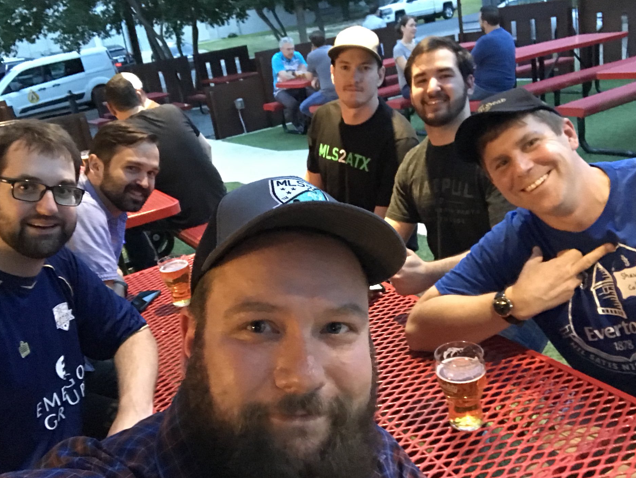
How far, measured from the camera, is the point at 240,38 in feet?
41.0

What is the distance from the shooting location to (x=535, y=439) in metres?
1.17

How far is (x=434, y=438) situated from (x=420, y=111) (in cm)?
161

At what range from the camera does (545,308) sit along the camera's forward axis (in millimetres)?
1462

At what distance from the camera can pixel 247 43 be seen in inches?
488

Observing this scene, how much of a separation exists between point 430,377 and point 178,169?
9.27ft

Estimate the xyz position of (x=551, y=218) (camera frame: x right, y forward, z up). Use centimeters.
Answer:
(63, 156, 5)

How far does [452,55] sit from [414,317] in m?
1.42

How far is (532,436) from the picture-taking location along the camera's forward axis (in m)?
1.18

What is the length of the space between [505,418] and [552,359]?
26cm

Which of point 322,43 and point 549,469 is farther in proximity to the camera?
point 322,43

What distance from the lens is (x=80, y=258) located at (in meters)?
2.23

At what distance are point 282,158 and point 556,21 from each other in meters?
5.32

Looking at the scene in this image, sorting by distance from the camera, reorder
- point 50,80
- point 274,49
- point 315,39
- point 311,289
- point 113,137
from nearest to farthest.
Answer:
point 311,289, point 113,137, point 315,39, point 274,49, point 50,80

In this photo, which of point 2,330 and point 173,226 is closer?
point 2,330

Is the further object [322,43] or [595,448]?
[322,43]

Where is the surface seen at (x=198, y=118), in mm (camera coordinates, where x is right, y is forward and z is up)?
(-2356, 11527, 2367)

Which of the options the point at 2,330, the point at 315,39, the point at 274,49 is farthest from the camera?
the point at 274,49

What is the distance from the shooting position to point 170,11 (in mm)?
12336

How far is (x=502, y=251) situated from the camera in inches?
64.4

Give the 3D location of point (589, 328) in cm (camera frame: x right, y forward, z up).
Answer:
(71, 152, -23)

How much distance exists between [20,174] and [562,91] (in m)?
8.75

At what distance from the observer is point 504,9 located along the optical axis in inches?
405
